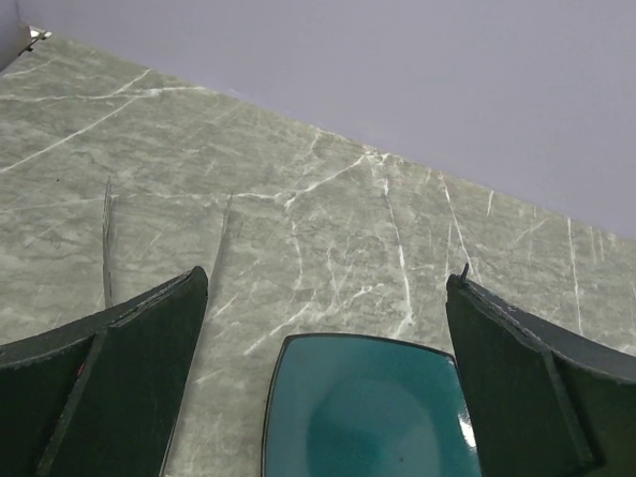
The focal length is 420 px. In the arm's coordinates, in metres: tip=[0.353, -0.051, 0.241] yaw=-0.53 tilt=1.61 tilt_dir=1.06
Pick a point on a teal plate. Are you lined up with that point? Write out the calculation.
Teal plate: pixel (368, 411)
Where the gripper would land if lowered straight down: (217, 447)
Offset right in the picture ≈ 0.114 m
Offset up in the picture ≈ 0.037 m
Picture right, in the arm's axes = (cos(yaw), sin(yaw)) = (cos(-0.53), sin(-0.53)) = (0.863, -0.506)
Picture up, in the arm's axes = (-sin(yaw), cos(yaw)) = (0.506, 0.863)
Move = offset right × picture right + offset up × picture up = 0.114 × (0.863, -0.506) + 0.037 × (0.506, 0.863) = (0.117, -0.026) m
New position = tip + move = (0.353, -0.051) + (0.117, -0.026) = (0.470, -0.077) m
Length of the move = √(0.117² + (-0.026)²) = 0.120 m
Lined up (within 0.02 m)? 0.120 ≥ 0.02, so no
